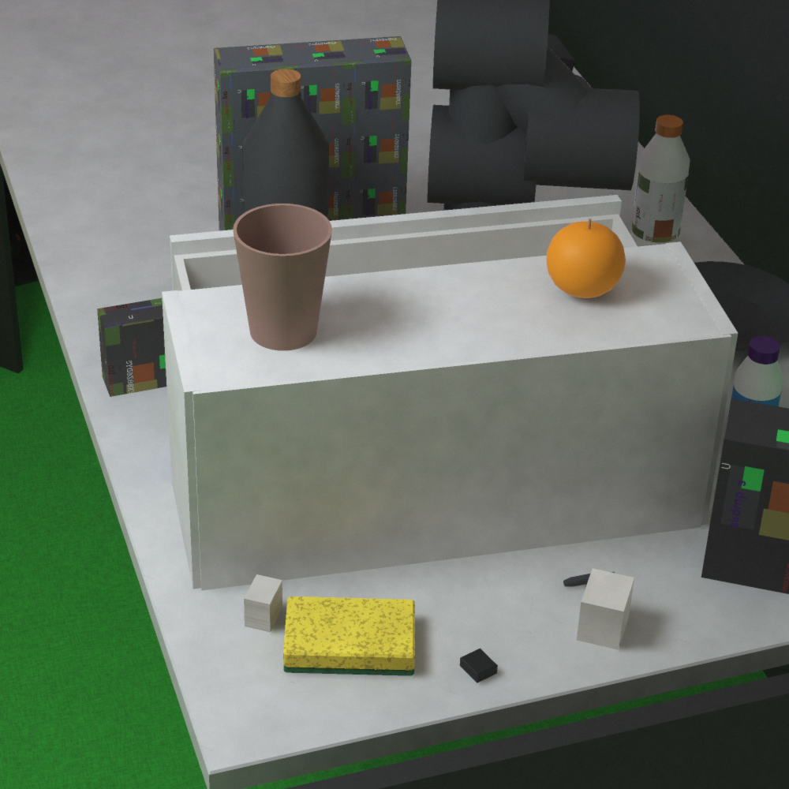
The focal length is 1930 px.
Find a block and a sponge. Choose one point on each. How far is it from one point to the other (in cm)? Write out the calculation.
Block: pixel (478, 665), depth ≈ 168.8 cm
Sponge: pixel (349, 636), depth ≈ 169.3 cm
Offset in the image plane ≈ 11.5 cm
Depth offset = 169.3 - 168.8 = 0.5 cm
Straight-line distance = √(offset in the image plane² + depth offset²) = √(11.5² + 0.5²) = 11.5 cm
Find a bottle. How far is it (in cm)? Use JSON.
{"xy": [661, 185], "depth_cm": 220.3}
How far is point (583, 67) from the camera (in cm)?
303.6
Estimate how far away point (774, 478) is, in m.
1.72
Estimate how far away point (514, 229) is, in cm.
192.9
